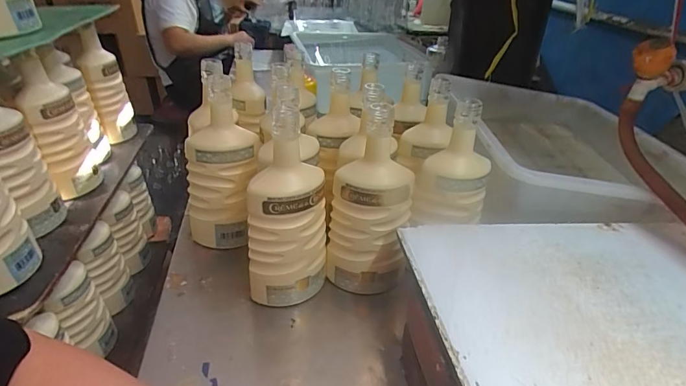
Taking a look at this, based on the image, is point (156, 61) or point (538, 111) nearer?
point (538, 111)

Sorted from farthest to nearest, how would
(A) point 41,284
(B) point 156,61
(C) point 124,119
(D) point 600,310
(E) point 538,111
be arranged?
(B) point 156,61 > (E) point 538,111 > (C) point 124,119 > (A) point 41,284 > (D) point 600,310

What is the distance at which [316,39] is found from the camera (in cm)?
127.8

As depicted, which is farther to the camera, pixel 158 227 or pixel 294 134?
pixel 158 227

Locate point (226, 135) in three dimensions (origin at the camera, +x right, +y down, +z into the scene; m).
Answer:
(-0.154, -0.077, 0.545)

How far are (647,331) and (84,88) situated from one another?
0.860m

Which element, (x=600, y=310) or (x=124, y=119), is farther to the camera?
(x=124, y=119)

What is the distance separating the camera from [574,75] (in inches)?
41.42

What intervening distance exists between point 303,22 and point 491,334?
1.239 metres

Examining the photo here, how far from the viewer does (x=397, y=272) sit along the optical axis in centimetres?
57.0

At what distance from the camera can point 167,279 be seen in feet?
1.830

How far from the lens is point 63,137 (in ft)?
2.058

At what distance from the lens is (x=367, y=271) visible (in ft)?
1.799

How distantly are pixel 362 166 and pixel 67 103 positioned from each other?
0.473 m

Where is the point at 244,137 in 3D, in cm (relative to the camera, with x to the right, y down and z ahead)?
(-13.5, -7.6, 56.3)

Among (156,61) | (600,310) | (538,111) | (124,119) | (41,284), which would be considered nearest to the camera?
(600,310)

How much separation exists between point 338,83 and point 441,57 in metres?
0.481

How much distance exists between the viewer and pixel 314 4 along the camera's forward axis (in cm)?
142.6

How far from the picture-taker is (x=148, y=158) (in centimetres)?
147.0

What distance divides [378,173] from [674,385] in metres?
0.329

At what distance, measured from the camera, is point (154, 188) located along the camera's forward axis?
4.240ft

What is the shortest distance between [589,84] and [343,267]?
88.6cm

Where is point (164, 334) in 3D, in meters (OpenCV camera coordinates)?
(-0.211, 0.167, 0.487)
